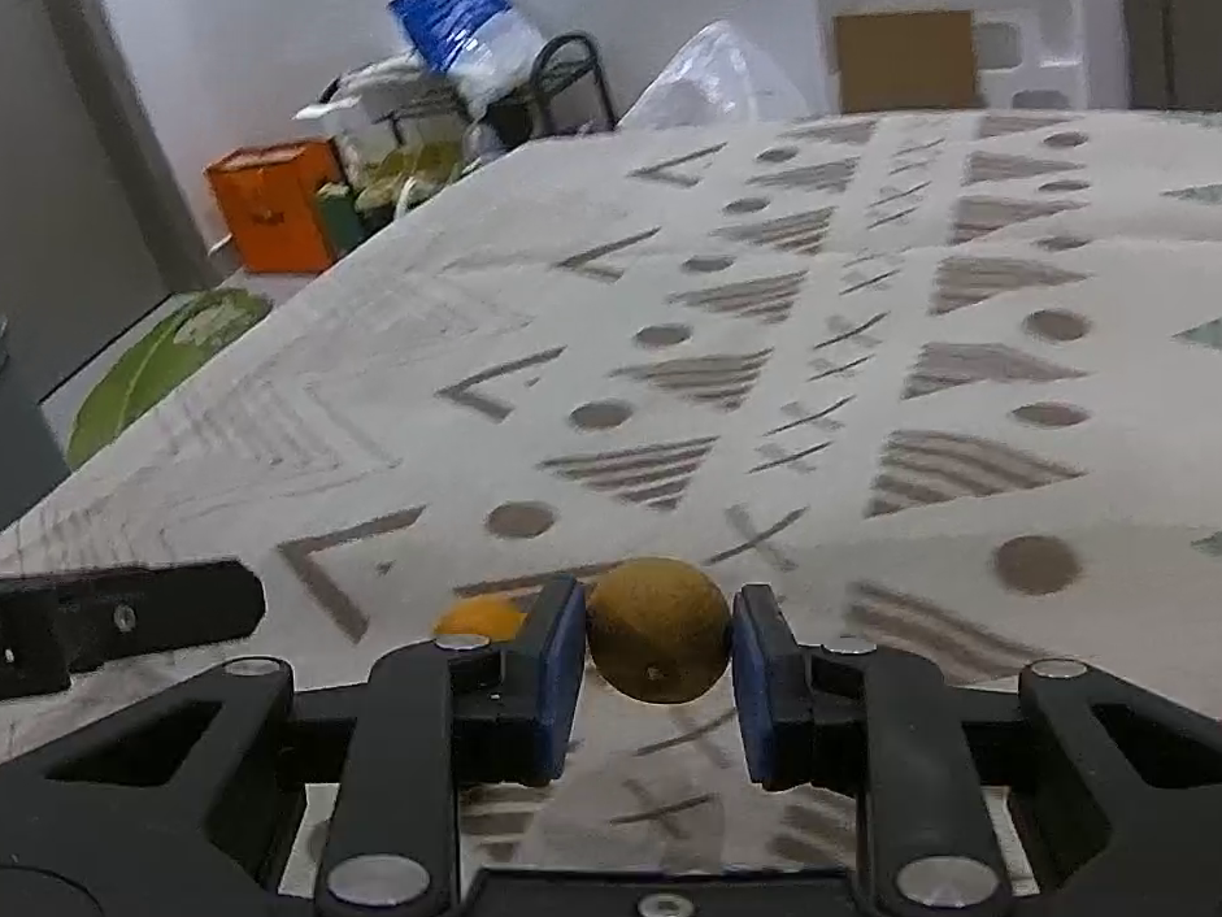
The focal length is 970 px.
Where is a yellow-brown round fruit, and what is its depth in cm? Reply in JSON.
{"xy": [655, 616], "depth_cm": 12.6}
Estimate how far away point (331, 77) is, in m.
2.202
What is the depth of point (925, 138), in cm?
40.2
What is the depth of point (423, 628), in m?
0.231
